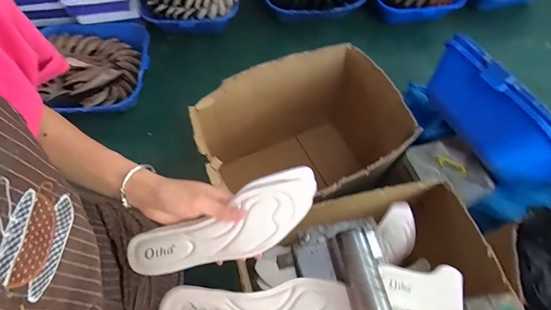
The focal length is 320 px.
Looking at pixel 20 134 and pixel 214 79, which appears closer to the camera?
pixel 20 134

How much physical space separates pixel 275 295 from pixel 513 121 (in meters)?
0.993

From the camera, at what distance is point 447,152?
43.94 inches

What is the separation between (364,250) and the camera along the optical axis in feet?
1.240

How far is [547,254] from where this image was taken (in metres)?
0.925

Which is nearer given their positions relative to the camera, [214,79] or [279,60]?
[279,60]

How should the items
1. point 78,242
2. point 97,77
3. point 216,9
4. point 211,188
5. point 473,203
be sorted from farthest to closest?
point 216,9
point 97,77
point 473,203
point 211,188
point 78,242

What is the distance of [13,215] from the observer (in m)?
0.232

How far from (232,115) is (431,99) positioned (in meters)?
0.858

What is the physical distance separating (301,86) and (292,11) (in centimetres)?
68.8

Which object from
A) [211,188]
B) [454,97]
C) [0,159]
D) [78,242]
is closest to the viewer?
[0,159]

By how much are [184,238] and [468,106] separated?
1.205 meters

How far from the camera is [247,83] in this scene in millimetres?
1163

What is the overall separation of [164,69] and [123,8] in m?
0.465

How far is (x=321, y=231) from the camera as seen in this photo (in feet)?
1.422

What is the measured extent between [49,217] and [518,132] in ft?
3.958

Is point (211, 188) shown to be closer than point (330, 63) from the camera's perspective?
Yes

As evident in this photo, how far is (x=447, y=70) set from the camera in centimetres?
119.7

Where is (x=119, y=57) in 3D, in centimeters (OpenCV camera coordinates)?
(-82.7, -51.5, 170.4)

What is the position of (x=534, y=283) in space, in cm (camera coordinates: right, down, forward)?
(69.7, 34.6, 86.2)

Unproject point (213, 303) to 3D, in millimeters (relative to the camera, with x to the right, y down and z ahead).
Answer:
(-70, 169, 363)

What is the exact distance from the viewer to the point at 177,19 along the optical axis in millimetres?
1732

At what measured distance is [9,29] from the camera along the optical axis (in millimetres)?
276
